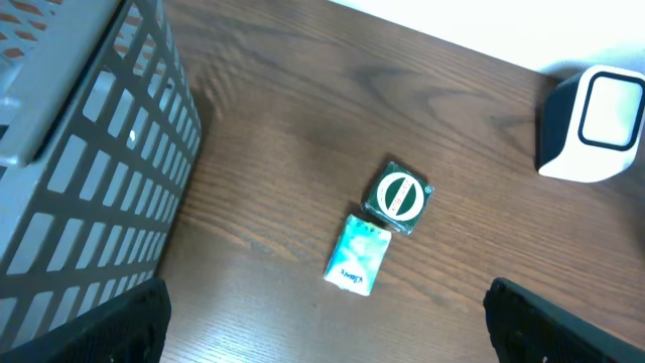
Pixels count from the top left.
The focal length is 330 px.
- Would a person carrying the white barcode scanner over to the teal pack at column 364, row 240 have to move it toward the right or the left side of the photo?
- Left
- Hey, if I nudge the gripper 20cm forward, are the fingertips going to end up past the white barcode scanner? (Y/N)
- N
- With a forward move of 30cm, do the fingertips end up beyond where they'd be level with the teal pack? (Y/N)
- Y
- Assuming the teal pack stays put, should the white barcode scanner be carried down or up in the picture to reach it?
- Down
